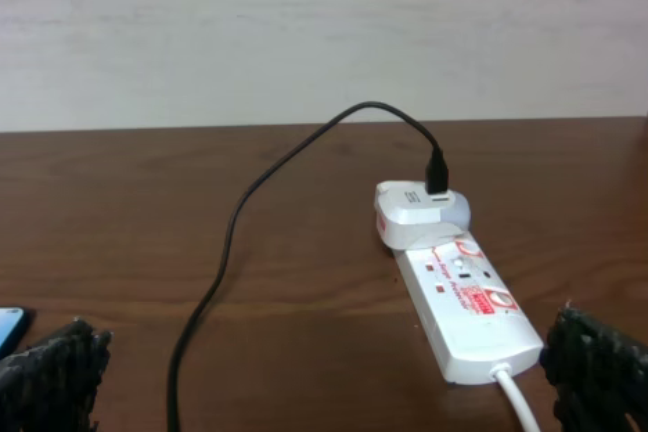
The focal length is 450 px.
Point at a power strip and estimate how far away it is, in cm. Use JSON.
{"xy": [485, 341], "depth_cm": 27.4}
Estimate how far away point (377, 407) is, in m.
0.263
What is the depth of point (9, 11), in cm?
51.8
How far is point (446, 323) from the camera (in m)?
0.286
